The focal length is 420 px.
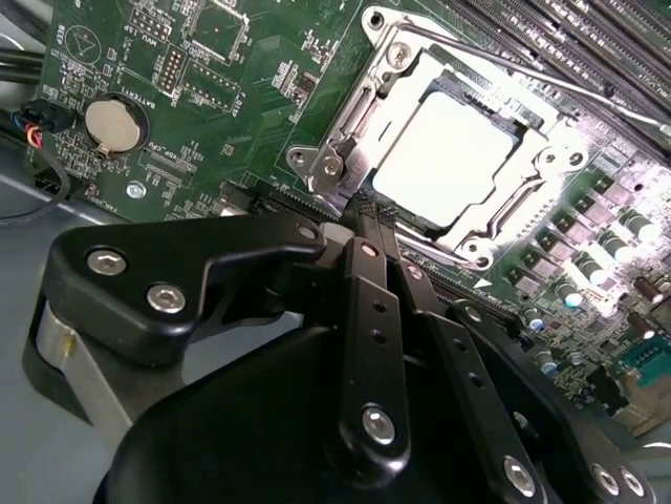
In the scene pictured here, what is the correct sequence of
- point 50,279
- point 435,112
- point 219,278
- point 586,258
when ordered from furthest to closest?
point 586,258 → point 435,112 → point 219,278 → point 50,279

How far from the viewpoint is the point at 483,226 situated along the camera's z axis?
0.172m

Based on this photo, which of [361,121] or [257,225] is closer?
[257,225]

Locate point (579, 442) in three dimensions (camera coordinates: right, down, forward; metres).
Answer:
(0.049, 0.038, 0.082)

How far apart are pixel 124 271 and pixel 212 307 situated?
24mm

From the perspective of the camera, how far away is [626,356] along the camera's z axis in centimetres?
21.5

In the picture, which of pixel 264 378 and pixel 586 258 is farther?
pixel 586 258

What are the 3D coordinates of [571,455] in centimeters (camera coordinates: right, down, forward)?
(4.6, 4.0, 8.0)

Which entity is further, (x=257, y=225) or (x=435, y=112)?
(x=435, y=112)

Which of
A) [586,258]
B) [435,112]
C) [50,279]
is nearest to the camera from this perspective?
[50,279]

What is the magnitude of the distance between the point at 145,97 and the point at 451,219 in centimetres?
12.7

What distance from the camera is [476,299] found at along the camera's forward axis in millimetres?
194

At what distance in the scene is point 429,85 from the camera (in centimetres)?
14.4

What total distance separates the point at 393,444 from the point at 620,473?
5.2cm

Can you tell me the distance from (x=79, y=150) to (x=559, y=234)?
202 mm

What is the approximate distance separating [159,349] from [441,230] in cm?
13.2

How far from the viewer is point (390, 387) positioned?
0.070 meters

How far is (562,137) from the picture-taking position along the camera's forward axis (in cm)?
15.7

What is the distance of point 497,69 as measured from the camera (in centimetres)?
14.5

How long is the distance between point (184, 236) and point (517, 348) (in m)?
0.088

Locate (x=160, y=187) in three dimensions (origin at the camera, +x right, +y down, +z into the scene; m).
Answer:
(-0.072, -0.026, 0.172)

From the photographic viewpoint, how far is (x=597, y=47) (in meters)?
0.140

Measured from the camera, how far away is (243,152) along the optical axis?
0.538ft
